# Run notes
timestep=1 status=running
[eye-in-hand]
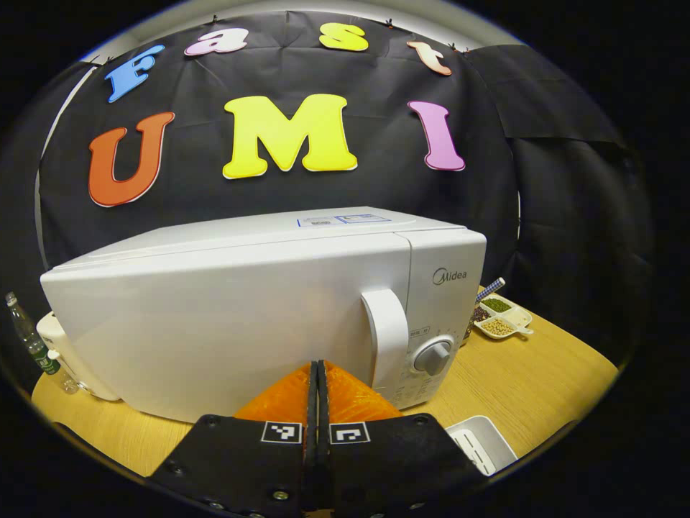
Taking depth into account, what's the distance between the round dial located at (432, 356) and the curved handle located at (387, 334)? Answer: ~75 mm.
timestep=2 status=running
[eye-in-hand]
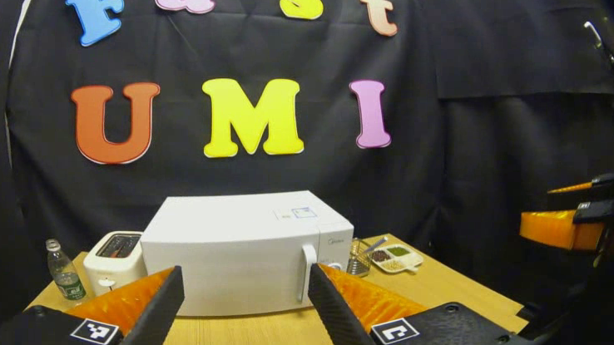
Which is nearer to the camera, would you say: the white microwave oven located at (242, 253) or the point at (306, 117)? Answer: The white microwave oven located at (242, 253).
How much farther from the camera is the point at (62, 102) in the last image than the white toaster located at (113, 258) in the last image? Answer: ~137 mm.
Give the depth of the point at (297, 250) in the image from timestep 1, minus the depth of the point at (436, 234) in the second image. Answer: -1054 mm.
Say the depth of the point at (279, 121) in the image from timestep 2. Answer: ~887 mm.
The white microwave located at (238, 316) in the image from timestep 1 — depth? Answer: ~113 mm.
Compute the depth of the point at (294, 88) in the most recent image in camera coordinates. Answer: ~893 mm.
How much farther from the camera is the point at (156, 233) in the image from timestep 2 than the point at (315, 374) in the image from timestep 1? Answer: 275 mm.
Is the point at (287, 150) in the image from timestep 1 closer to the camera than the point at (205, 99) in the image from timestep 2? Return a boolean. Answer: True
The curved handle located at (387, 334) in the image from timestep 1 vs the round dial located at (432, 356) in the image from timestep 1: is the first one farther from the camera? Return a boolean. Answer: False
